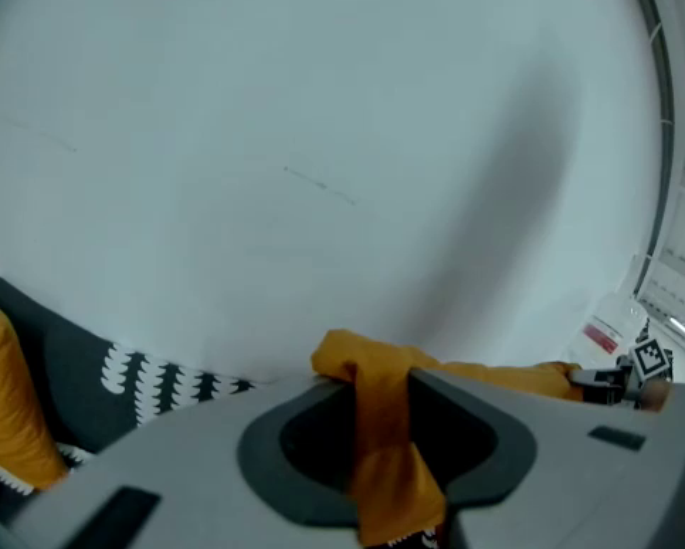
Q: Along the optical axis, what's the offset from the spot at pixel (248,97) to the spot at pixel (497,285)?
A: 23.3cm behind.
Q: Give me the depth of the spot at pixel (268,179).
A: Roughly 22.3cm.
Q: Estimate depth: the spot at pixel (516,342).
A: 60.7cm or so.
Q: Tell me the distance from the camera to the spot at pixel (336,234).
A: 27.2cm, roughly.
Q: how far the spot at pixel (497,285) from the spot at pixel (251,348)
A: Estimated: 51.1cm.
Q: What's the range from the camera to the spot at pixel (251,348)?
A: 33.8cm or so.
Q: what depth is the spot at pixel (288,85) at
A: Maybe 17.6cm.
